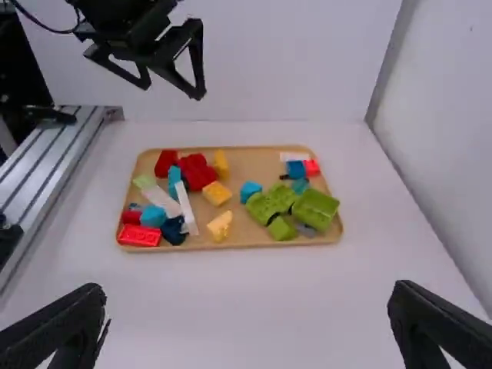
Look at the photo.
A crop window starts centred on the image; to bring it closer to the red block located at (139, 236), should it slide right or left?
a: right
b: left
b
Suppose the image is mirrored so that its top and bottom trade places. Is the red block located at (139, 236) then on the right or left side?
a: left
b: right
a
